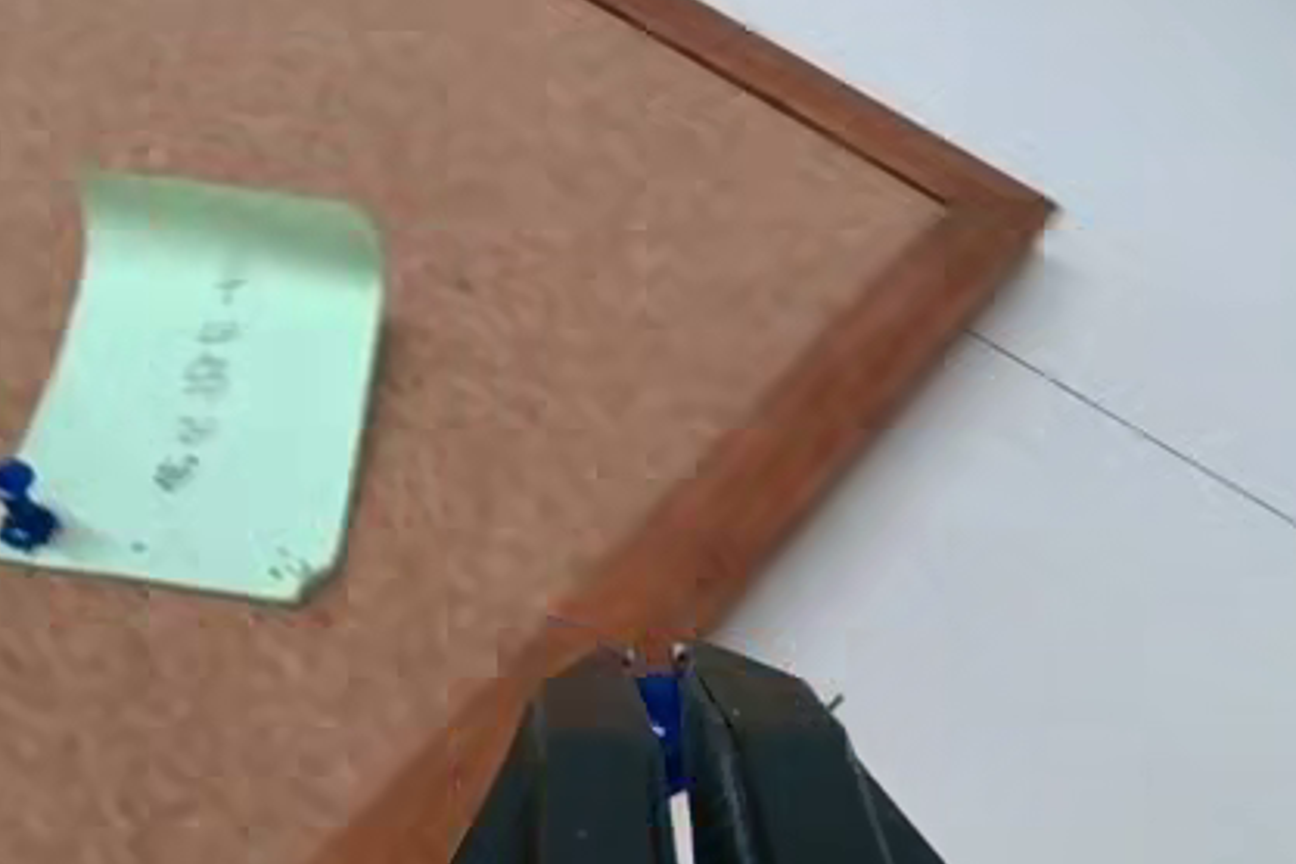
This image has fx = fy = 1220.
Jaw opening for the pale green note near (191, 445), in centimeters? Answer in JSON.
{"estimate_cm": 5.3}
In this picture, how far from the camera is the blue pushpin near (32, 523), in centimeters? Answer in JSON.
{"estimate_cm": 18.4}
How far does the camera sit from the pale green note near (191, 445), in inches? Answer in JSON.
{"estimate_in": 7.9}
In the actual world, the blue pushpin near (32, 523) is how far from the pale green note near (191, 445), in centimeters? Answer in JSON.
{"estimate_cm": 2.9}
